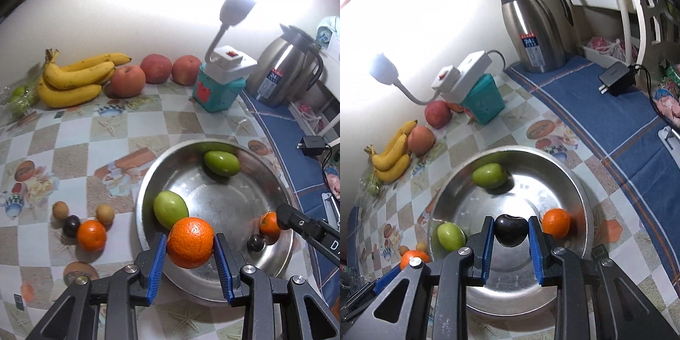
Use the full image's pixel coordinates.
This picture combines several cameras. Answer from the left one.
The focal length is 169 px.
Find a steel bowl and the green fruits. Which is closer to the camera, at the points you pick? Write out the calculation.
Steel bowl: at (235, 205), depth ~ 24.8 cm
Green fruits: at (170, 209), depth ~ 18.7 cm
Comparison: 18.7 < 24.8
Closer: green fruits
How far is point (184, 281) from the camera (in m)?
0.18
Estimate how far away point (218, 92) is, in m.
0.27
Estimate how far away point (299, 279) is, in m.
0.06
